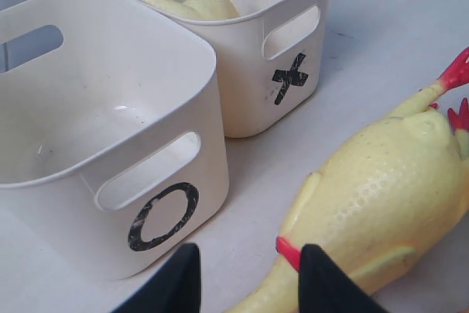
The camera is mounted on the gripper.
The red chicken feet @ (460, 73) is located 10 inches from the end effector's fingertips.
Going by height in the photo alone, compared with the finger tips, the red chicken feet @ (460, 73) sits higher.
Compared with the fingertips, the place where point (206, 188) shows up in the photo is higher.
